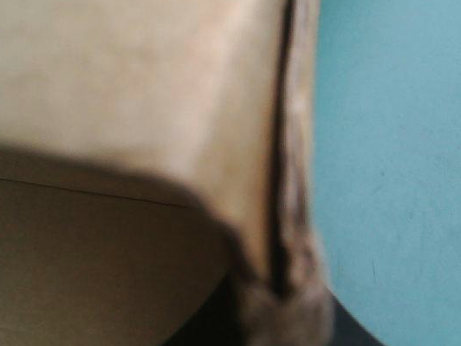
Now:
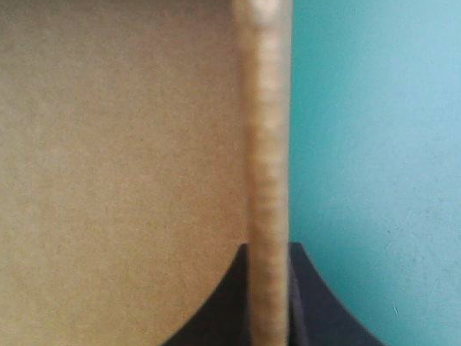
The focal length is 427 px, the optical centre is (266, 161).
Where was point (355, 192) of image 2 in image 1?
[347, 119]
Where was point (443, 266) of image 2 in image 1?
[449, 227]
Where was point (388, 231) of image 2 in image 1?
[383, 172]
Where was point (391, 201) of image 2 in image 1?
[392, 137]
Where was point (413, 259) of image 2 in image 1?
[411, 213]
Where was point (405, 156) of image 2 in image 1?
[418, 87]
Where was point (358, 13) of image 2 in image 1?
out of view
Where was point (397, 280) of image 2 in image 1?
[386, 236]
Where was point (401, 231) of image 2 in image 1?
[400, 176]
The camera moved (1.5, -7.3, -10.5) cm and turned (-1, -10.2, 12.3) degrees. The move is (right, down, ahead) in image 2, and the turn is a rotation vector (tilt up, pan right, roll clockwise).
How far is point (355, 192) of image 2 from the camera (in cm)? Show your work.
Match in image 1: (347, 119)
Lens distortion: small
Without the rotation = (347, 119) rotated by (1, 10.2, -12.3) degrees = (417, 84)
Parallax in y = 84 − 192 = -108 px
Pixels from centre = 84 − 161 = -77 px
Depth = (focal length × move down − pixels from centre × move ahead) / parallax = (427 × (-7.3) − (-77) × (-10.5)) / (-108) = (-3117.1 − 808.5) / (-108) = -3925.6 / (-108) = 36.3 cm
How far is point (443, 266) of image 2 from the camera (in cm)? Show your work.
Match in image 1: (449, 227)
Lens distortion: small
Without the rotation = (449, 227) rotated by (1, 10.2, -12.3) degrees = (557, 173)
Parallax in x = 557 − 443 = 114 px
Pixels from centre = 557 − 266 = 291 px
Depth = (focal length × move right − pixels from centre × move ahead) / parallax = (427 × 1.5 − 291 × (-10.5)) / 114 = (640.5 − (-3055.5)) / 114 = 3696 / 114 = 32.4 cm
